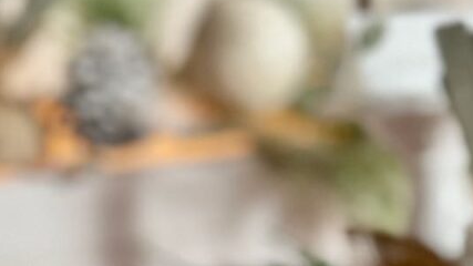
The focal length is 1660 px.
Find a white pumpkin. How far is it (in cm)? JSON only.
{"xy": [249, 53], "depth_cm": 88.9}
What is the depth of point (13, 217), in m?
0.81
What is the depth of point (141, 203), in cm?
86.5
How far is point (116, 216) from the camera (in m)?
0.86
